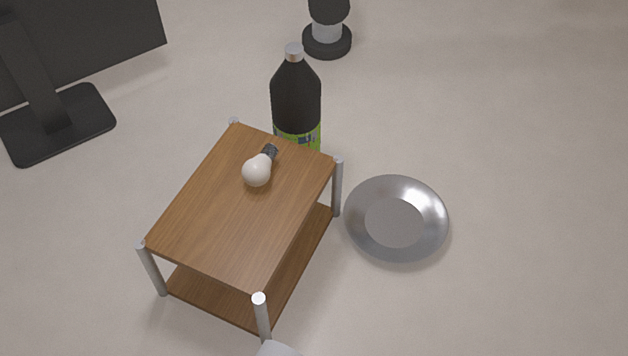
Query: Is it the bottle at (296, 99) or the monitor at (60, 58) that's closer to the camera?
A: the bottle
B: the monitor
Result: A
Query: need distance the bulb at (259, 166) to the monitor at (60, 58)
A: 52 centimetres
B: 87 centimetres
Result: A
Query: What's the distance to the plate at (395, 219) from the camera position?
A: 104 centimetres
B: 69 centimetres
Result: A
